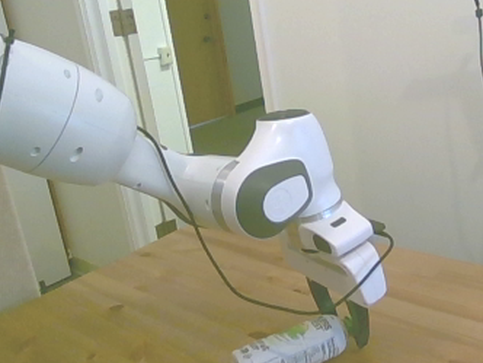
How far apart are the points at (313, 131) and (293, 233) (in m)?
0.139
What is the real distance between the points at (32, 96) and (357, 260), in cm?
41.4
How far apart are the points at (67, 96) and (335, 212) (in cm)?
37.0
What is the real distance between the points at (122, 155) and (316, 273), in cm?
36.3
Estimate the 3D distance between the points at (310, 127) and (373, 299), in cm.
22.8
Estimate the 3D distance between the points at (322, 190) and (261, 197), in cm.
11.0
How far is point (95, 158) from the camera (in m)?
0.512
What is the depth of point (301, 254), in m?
0.817
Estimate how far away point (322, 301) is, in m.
0.847
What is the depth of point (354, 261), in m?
0.706
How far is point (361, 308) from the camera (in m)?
0.768
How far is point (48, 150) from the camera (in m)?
0.488
